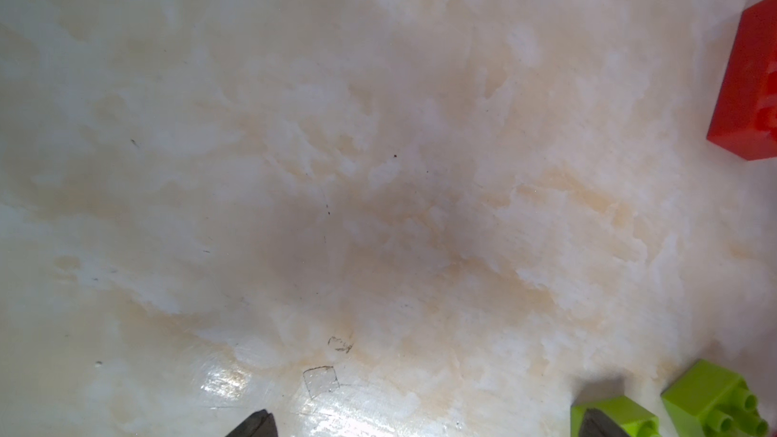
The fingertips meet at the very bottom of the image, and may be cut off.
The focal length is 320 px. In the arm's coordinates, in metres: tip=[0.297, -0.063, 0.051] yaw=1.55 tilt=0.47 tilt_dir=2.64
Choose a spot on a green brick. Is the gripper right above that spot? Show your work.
Green brick: at (711, 402)
Where the gripper would land: (400, 372)
Error right in the image ≈ 0.146 m
Error up in the image ≈ -0.022 m
Image right, in the arm's axes = (cos(yaw), sin(yaw)) = (cos(1.55), sin(1.55)) = (0.021, 1.000)
Image up, in the arm's axes = (-sin(yaw), cos(yaw)) = (-1.000, 0.021)
Move = error right * image right + error up * image up = 0.146 * (0.021, 1.000) + (-0.022) * (-1.000, 0.021) = (0.025, 0.146) m
Target = tip + move = (0.297, -0.063) + (0.025, 0.146) = (0.322, 0.083) m
Length of the move = sqrt(0.025^2 + 0.146^2) = 0.148 m
Lined up (within 0.02 m)? 0.148 >= 0.02, so no
